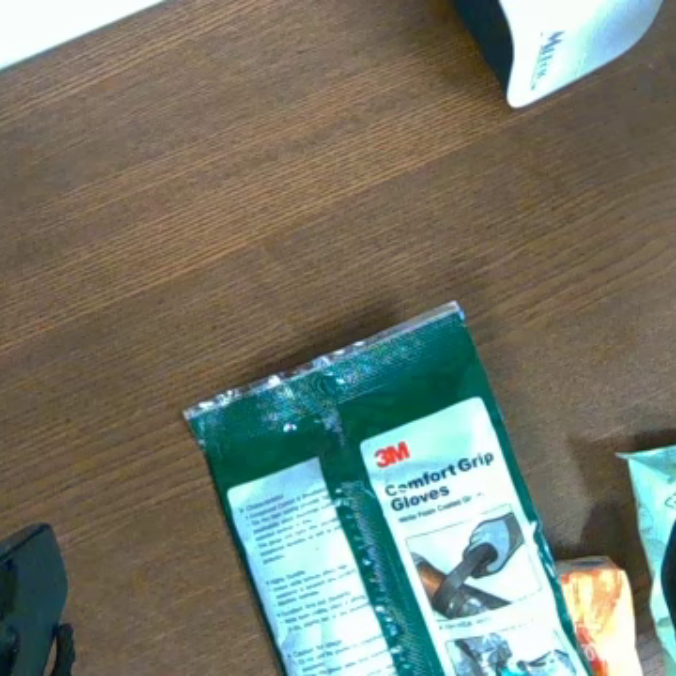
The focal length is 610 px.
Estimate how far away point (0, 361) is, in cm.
30.9
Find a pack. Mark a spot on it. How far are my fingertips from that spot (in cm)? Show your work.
Where the fingertips would meet: pixel (361, 555), depth: about 9.5 cm
Pack: pixel (389, 537), depth: about 27.1 cm
Ahead = object depth - fingertip depth = 27.1 - 9.5 = 17.6 cm
Right of the fingertips: about 1.1 cm
Down from the fingertips: about 5.5 cm
Total distance = sqrt(ahead^2 + right^2 + down^2) = sqrt(17.6^2 + 1.1^2 + 5.5^2) = 18.5 cm
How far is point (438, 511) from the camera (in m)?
0.268
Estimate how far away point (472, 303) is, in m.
0.313
